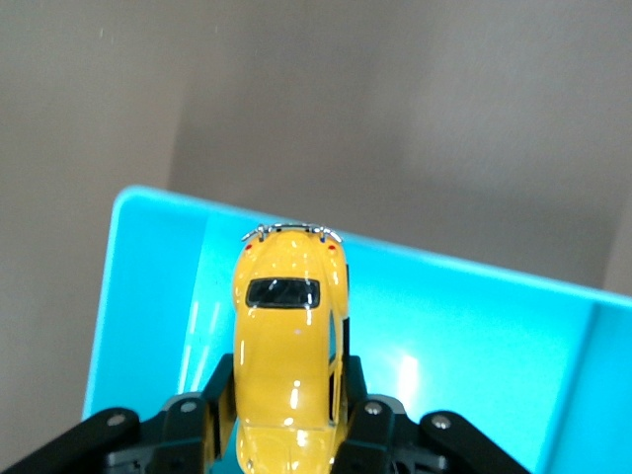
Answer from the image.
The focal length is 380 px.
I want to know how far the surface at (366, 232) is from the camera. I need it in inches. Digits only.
11.5
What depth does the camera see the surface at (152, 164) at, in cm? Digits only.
30.9
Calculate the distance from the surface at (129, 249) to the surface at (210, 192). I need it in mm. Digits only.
104
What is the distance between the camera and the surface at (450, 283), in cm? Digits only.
28.5
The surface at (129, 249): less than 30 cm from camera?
yes
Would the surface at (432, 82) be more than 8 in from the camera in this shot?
yes
